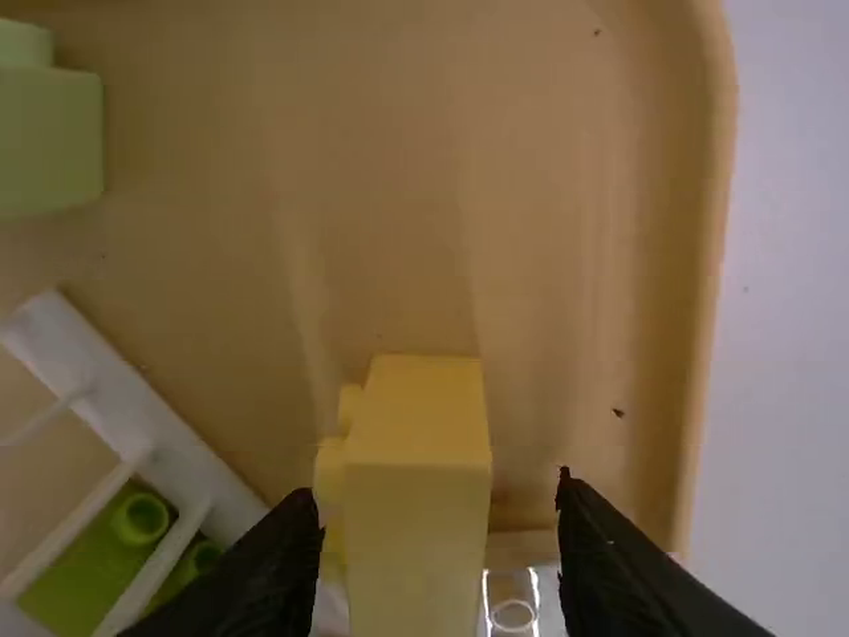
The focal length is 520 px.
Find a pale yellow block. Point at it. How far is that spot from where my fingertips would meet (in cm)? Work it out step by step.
Where the fingertips would meet: at (438, 511), depth: about 9.5 cm
Pale yellow block: at (417, 447), depth: about 7.1 cm
Ahead = object depth - fingertip depth = 7.1 - 9.5 = -2.4 cm
Right of the fingertips: about -0.3 cm
Down from the fingertips: about -1.8 cm
Distance = sqrt(ahead^2 + right^2 + down^2) = sqrt((-2.4)^2 + (-0.3)^2 + (-1.8)^2) = 3.0 cm
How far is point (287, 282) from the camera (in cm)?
9.3
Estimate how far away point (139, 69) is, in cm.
8.0
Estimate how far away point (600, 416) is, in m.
0.100
